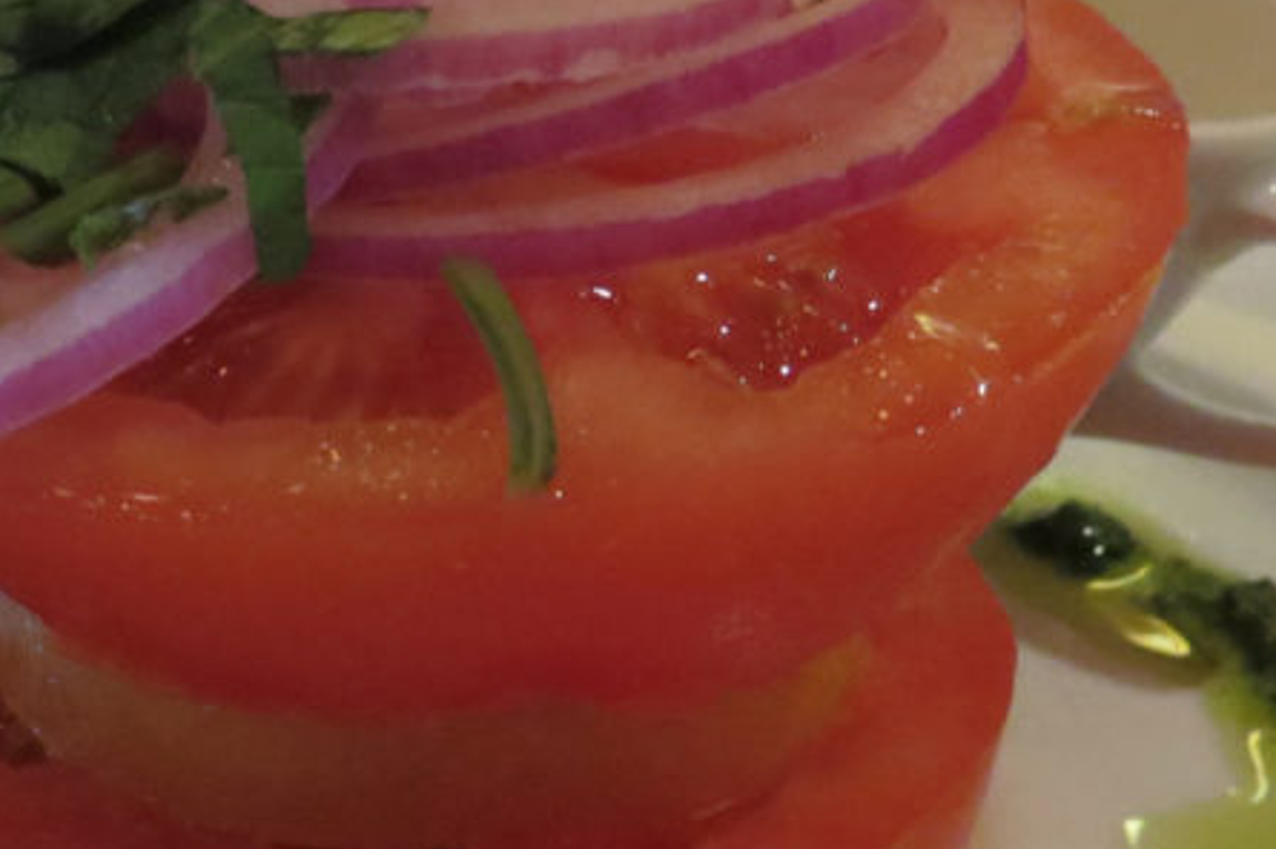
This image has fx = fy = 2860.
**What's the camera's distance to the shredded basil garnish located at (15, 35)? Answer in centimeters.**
Somewhere near 18.8 cm.

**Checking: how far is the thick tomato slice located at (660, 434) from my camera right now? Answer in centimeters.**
The camera is 18.1 cm from the thick tomato slice located at (660, 434).

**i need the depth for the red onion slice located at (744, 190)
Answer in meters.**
Close to 0.184 m.

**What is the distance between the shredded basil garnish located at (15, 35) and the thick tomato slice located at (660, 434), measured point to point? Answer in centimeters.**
Around 5.0 cm.

